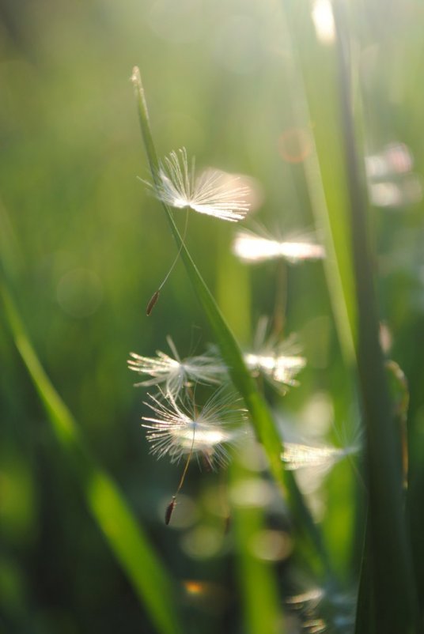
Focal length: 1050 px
the dandelion seed seen at (200, 189) range from camera = 123 mm
the green grass blade seen at (235, 361) to the dandelion seed seen at (200, 189) straight line = 22 mm
